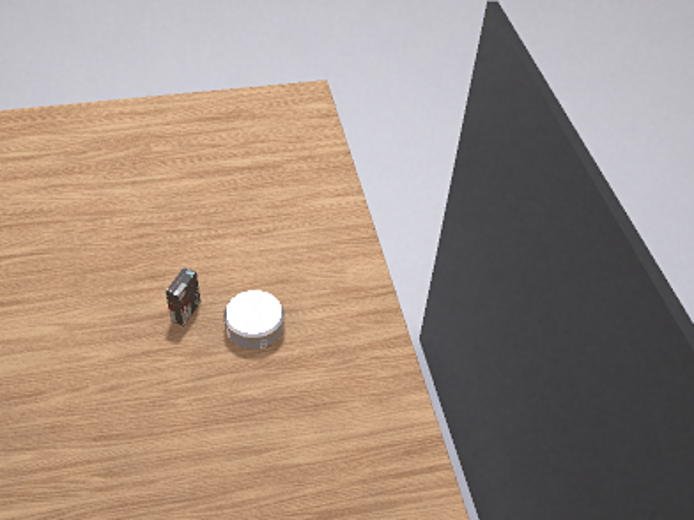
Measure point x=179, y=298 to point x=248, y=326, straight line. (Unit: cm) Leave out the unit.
10
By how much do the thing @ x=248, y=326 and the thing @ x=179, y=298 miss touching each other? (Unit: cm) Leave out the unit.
5
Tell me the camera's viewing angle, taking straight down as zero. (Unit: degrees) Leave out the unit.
43
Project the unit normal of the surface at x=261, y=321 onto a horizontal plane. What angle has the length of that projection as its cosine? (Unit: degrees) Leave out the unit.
89
